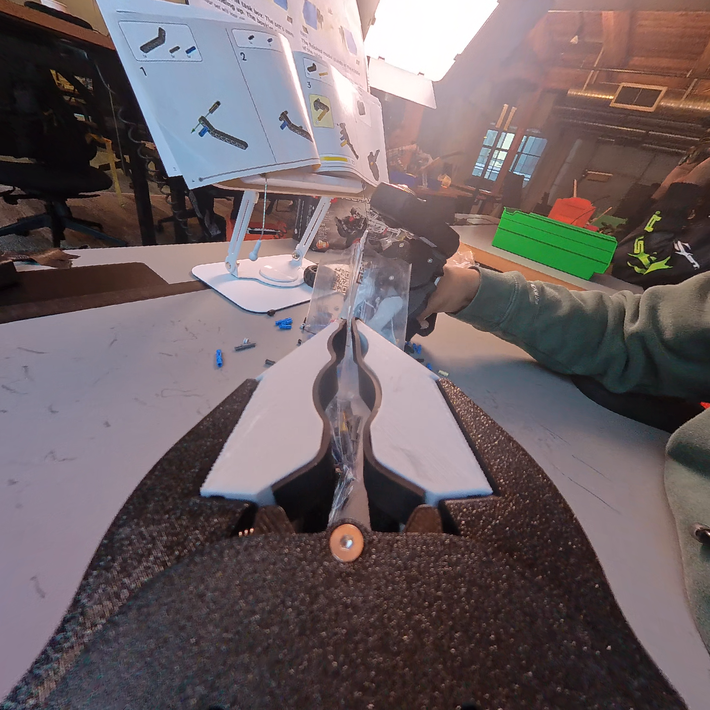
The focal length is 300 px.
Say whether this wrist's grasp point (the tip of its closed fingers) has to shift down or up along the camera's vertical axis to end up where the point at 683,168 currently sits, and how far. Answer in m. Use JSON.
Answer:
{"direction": "up", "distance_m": 0.583}

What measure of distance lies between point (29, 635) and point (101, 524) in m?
0.048

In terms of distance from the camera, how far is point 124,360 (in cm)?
27.7

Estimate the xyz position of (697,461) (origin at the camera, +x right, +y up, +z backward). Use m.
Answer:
(0.319, -0.099, -0.278)

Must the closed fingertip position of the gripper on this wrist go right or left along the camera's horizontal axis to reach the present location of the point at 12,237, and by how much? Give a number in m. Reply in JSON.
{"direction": "left", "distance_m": 2.094}

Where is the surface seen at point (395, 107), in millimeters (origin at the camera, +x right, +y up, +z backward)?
(97, 592, -713)

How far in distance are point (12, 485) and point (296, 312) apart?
30.8cm

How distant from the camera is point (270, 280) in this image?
471 millimetres

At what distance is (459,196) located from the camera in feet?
12.987

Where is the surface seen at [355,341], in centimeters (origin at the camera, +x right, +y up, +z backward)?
(0.0, 0.6, -12.5)

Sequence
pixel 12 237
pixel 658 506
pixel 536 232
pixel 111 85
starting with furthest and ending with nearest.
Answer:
pixel 12 237 > pixel 111 85 > pixel 536 232 > pixel 658 506

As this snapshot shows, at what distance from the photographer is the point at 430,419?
82 mm

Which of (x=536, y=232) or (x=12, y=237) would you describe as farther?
(x=12, y=237)

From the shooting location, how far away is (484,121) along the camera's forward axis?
4632 mm

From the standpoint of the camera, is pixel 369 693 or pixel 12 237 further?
pixel 12 237

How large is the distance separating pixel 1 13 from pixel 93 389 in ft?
5.029

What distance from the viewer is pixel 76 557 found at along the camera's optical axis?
0.157 meters

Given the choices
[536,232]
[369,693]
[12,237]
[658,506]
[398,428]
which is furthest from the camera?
[12,237]

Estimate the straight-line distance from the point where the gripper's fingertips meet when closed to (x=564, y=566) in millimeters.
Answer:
118

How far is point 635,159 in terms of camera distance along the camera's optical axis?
4.782 metres

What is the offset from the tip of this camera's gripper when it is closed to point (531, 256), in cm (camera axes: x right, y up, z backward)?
(49.1, 25.9, -67.7)

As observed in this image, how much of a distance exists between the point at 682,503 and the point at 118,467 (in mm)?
455

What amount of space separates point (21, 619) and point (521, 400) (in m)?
0.433

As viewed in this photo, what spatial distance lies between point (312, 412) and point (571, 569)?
0.207 ft

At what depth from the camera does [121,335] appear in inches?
12.01

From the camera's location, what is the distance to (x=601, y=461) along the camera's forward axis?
310 millimetres

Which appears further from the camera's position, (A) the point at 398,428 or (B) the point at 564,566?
(A) the point at 398,428
